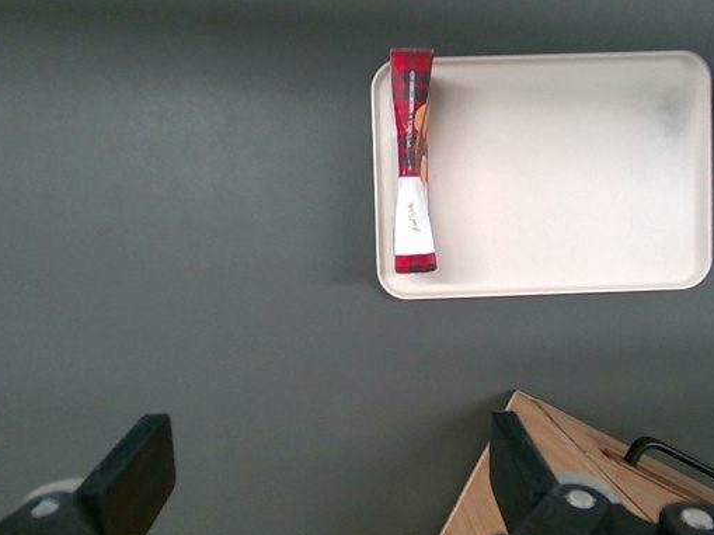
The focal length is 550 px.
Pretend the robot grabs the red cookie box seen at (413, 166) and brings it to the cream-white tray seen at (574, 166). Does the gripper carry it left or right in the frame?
right
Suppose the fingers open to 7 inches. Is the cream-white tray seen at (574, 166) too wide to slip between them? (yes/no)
yes
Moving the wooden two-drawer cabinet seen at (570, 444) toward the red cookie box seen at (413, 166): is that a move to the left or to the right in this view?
left
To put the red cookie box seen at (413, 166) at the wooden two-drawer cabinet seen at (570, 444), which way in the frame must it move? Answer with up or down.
down
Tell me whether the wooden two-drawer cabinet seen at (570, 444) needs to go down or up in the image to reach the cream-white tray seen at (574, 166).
up
